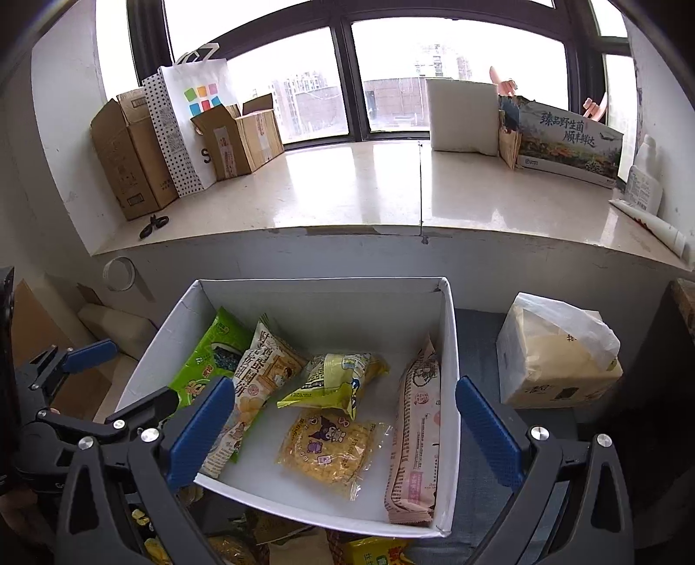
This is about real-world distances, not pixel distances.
How far is pixel column 433, row 497 from pixel column 477, row 331? Answer in a sentence.
The direct distance between pixel column 433, row 497 and pixel column 477, row 331 works out to 22.6 cm.
how far between pixel column 523, row 435 and pixel column 169, row 434
Answer in a sentence.
Measured in 3D, the distance from pixel column 523, row 435 to pixel column 169, row 434 is 11.4 cm.
As seen in the photo, which lies farther from the camera: pixel column 460, row 277 or pixel column 523, row 435? Answer in a sentence.
Of pixel column 460, row 277 and pixel column 523, row 435, the camera is farther from pixel column 460, row 277.
Seen from the camera, which is farther off, pixel column 477, row 331 or pixel column 328, row 394? Answer in a sentence.
Between pixel column 477, row 331 and pixel column 328, row 394, the greater distance from the camera belongs to pixel column 477, row 331.
Guess how far pixel column 433, row 497 is from the lens. Answer in a sentence.
The picture puts pixel column 433, row 497 at a depth of 15.3 cm.
